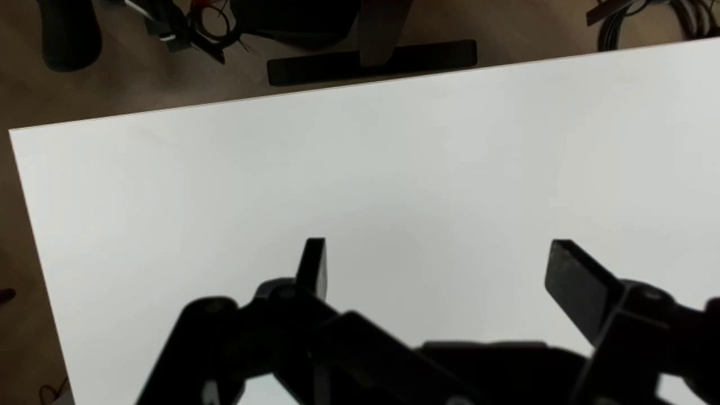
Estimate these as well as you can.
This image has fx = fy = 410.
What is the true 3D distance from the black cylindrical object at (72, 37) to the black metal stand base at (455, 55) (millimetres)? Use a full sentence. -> Taking depth into account, the black cylindrical object at (72, 37) and the black metal stand base at (455, 55) are 948 millimetres apart.
